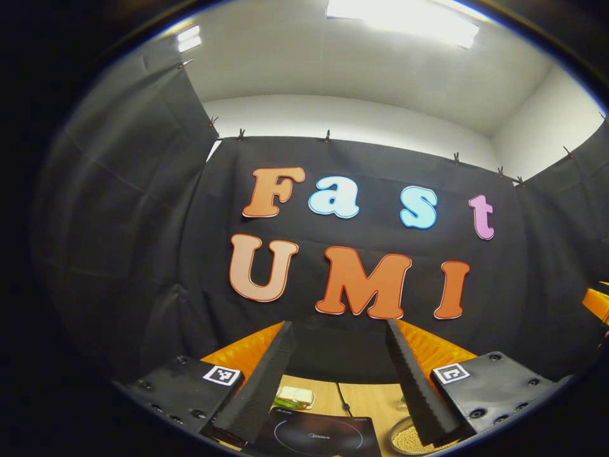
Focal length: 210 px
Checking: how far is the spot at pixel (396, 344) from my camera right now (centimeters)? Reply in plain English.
In camera coordinates, the spot at pixel (396, 344) has a depth of 9.7 cm.
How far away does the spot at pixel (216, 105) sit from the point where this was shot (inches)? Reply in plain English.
The range from the camera to the spot at pixel (216, 105) is 94.8 in.
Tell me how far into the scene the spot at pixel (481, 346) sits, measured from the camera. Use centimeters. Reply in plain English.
The spot at pixel (481, 346) has a depth from the camera of 47.6 cm.
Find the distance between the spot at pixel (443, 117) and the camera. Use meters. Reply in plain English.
The distance from the camera to the spot at pixel (443, 117) is 1.771 m.
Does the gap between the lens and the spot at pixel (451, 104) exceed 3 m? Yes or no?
no
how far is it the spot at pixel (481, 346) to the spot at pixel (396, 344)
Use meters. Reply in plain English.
The spot at pixel (481, 346) and the spot at pixel (396, 344) are 0.982 m apart.
